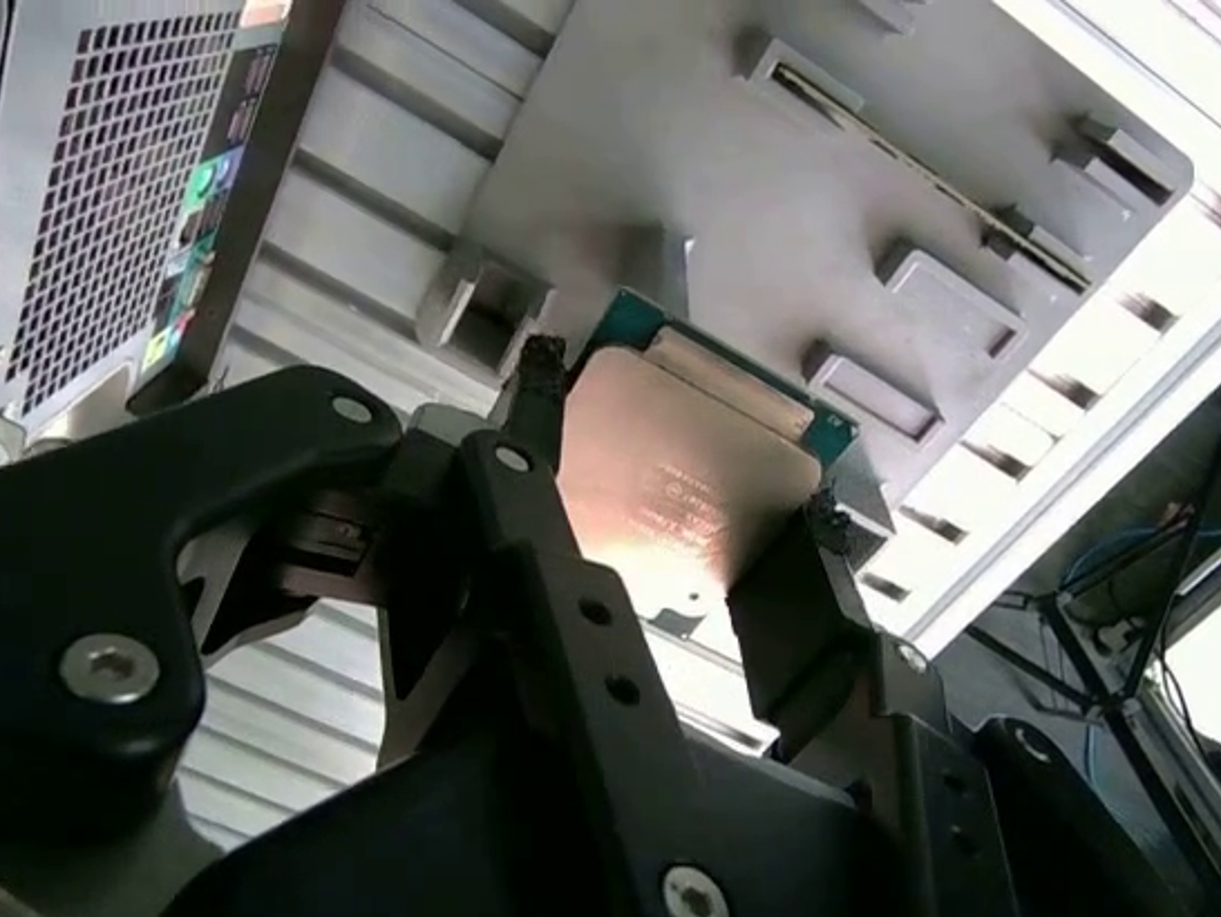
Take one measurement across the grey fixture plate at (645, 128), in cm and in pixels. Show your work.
Actual size ≈ 21.7 cm
Edge pixels: (550, 55), (1069, 317)
Apparent size = √((1069 − 550)² + (317 − 55)²) = 581 px
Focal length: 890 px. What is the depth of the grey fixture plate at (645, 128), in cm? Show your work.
Depth = focal length × actual size / apparent size = 890 × 21.7 / 581 = 33.2 cm
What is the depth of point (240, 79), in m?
0.277
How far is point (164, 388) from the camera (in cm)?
34.5
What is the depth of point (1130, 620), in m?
1.416
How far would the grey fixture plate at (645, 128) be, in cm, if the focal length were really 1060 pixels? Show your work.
Depth = focal length × actual size / apparent size = 1060 × 21.7 / 581 = 39.6 cm
